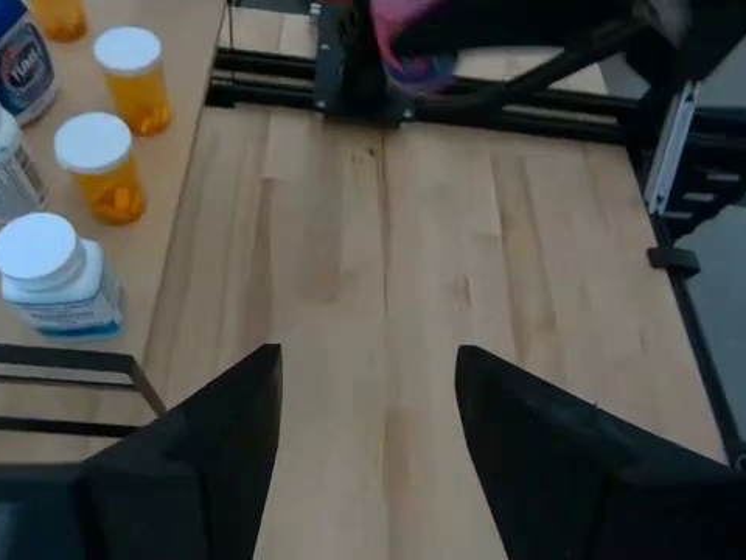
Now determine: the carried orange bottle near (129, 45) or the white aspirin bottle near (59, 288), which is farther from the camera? The carried orange bottle.
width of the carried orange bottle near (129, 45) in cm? 4 centimetres.
